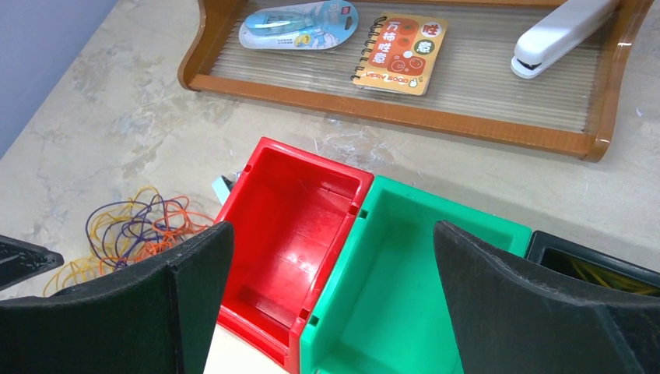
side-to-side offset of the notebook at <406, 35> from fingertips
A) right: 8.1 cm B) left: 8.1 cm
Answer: A) right: 8.1 cm
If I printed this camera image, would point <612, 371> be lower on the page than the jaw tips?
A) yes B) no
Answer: A) yes
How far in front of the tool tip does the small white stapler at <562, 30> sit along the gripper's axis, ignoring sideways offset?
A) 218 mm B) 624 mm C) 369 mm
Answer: A) 218 mm
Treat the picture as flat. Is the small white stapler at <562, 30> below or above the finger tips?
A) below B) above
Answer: B) above
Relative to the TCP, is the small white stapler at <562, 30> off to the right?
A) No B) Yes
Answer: B) Yes
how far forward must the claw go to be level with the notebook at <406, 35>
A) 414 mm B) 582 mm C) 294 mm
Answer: C) 294 mm
